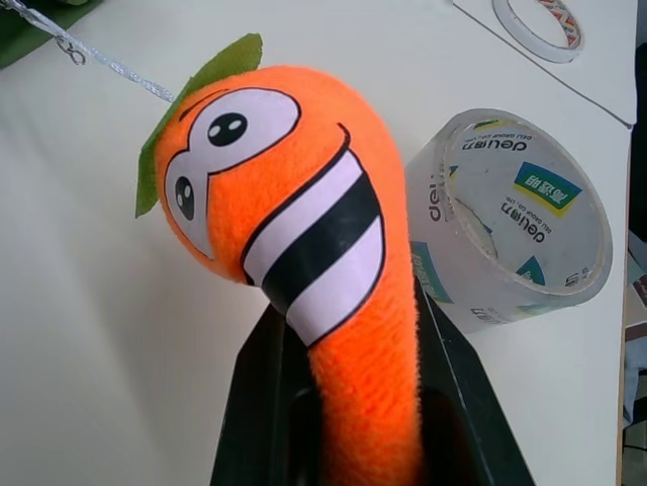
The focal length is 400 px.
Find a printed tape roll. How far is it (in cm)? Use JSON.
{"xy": [511, 233], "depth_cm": 19.1}
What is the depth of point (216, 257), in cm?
6.9
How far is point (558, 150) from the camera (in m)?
0.168
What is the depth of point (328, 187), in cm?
6.1
